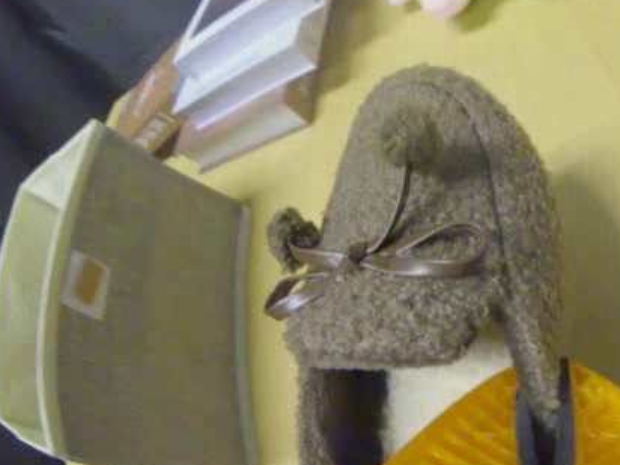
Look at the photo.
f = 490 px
**Along the viewing direction, how far away is the surface at [161, 361]?
[A] 22.0 centimetres
[B] 52.0 centimetres
[C] 33.8 centimetres**
[C] 33.8 centimetres

**Say which is more distant from the camera: the surface at [261, 89] or the surface at [614, 103].
[A] the surface at [261, 89]
[B] the surface at [614, 103]**
[A] the surface at [261, 89]

**depth from camera for the surface at [255, 66]
[A] 43.7 centimetres
[B] 75.1 centimetres
[C] 25.5 centimetres
[D] 129.0 centimetres**
[A] 43.7 centimetres

